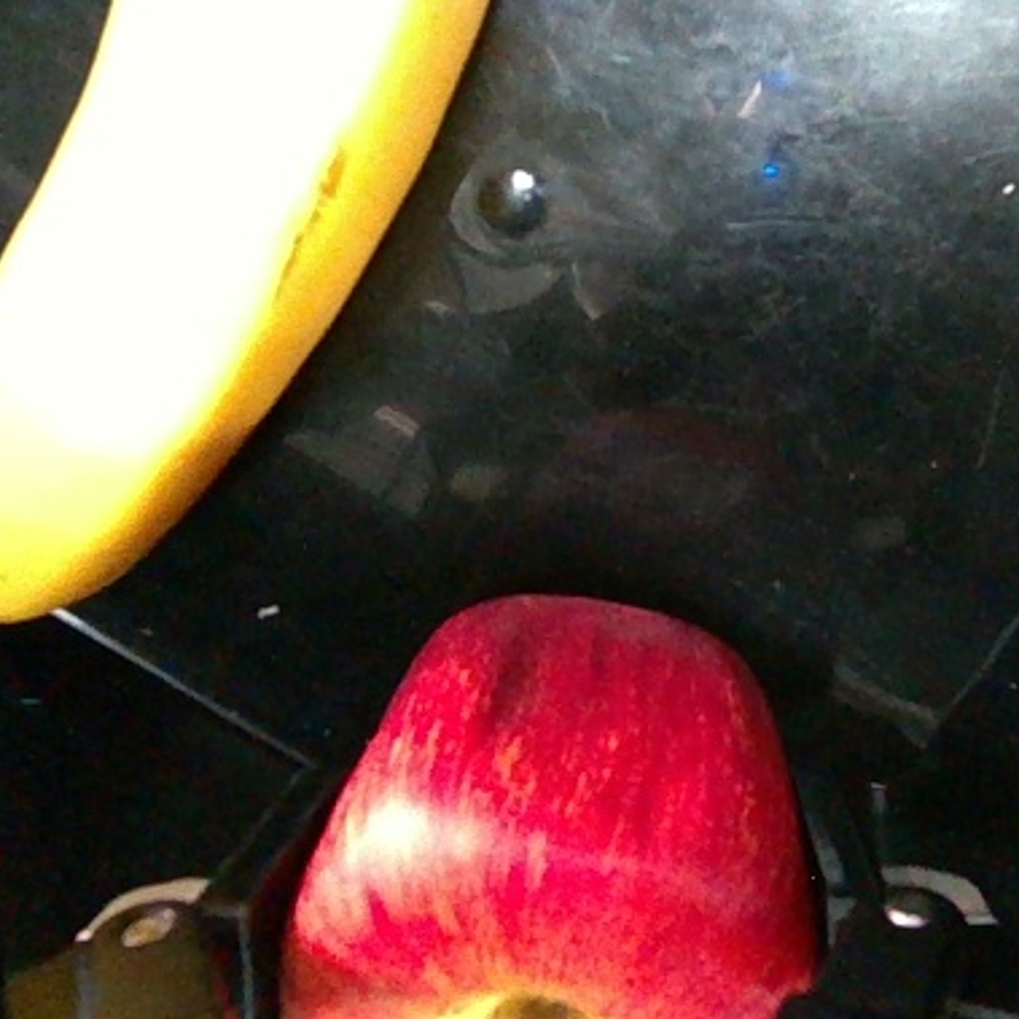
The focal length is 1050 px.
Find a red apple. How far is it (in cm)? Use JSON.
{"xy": [544, 834], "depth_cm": 10.8}
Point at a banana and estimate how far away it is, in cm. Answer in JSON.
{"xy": [224, 162], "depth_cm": 11.4}
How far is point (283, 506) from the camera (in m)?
0.172
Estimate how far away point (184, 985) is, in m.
0.099
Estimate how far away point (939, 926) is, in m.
0.112
